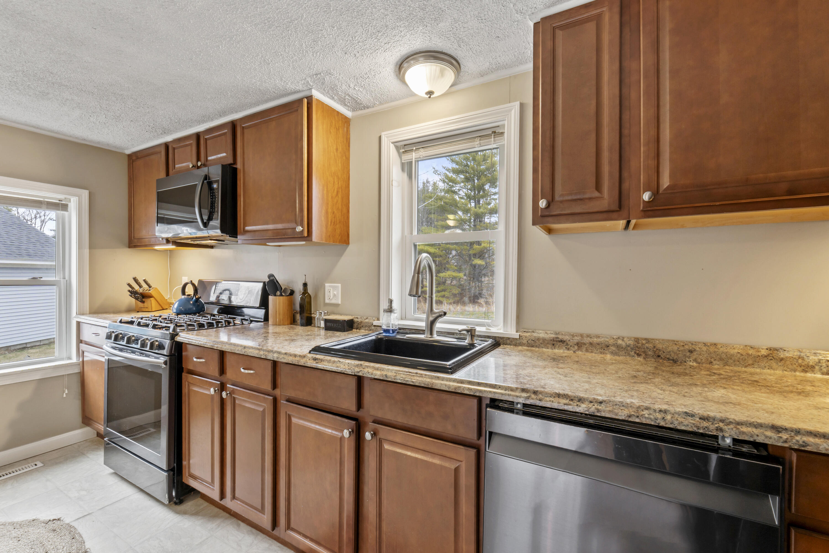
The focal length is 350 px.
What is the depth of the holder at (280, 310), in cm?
224.5
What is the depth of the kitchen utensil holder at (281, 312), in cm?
224.5
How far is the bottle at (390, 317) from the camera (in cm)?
184.0
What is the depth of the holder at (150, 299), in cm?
283.8
